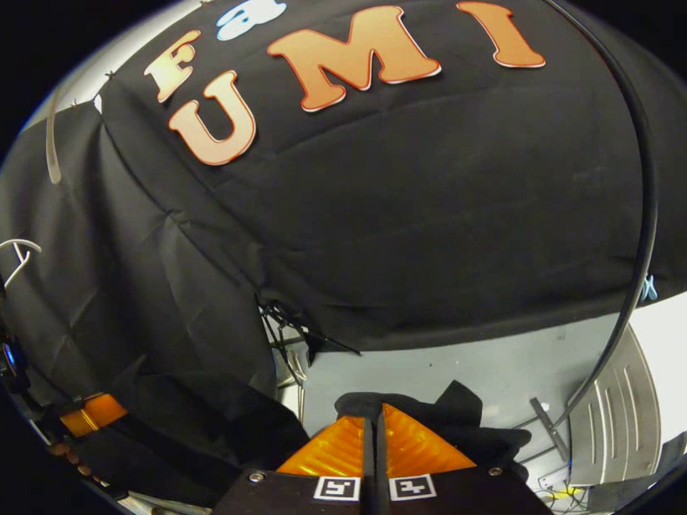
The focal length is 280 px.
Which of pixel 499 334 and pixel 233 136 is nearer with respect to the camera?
pixel 233 136

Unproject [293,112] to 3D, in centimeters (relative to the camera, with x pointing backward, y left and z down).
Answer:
(-63.5, 15.0, -46.4)

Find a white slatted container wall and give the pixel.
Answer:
[612, 425]

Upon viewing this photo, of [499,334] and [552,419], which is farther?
[499,334]

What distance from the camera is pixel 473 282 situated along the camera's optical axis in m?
0.893

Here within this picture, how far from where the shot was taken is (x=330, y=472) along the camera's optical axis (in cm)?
6.8

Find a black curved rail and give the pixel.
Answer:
[646,216]

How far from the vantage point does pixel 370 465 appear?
0.238ft

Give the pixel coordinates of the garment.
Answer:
[198, 425]

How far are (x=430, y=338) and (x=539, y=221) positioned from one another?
0.753 meters

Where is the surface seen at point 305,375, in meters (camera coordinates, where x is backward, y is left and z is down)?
(-1.308, 0.219, 0.721)

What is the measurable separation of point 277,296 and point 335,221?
541mm

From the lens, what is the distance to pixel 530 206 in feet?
2.158

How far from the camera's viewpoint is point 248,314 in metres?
1.125

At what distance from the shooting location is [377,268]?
0.946 metres

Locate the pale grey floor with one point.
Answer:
(416,366)

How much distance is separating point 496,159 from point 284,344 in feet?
4.408

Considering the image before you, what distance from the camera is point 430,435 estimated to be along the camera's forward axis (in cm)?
9.0

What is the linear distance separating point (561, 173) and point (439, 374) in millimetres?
1029

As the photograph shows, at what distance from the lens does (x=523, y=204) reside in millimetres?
662

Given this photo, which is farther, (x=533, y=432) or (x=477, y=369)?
(x=477, y=369)
